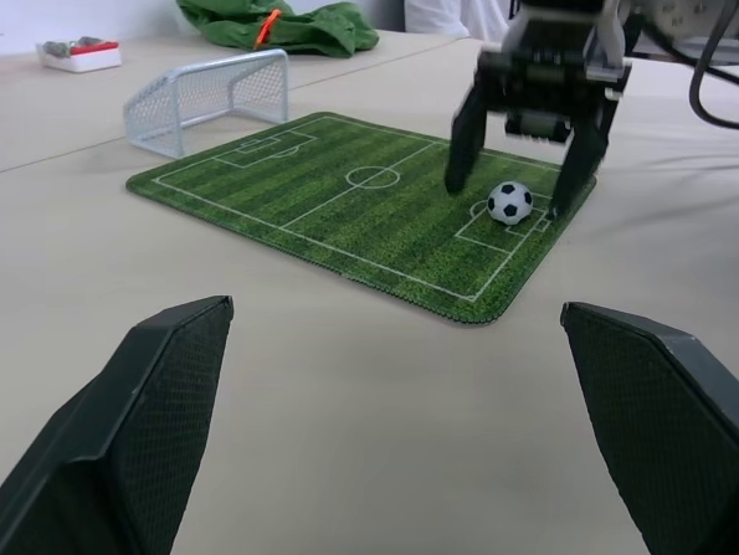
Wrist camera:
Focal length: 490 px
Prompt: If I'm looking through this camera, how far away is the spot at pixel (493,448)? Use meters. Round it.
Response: Looks like 0.13 m.

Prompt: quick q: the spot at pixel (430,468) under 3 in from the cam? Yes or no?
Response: No.

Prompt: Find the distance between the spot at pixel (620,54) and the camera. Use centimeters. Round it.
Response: It's 24 cm away.

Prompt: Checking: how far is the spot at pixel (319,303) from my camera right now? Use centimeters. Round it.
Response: Estimated at 19 cm.

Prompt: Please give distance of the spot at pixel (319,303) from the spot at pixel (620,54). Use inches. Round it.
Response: It's about 7 in.

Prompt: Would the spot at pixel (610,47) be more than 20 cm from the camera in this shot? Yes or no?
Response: Yes.

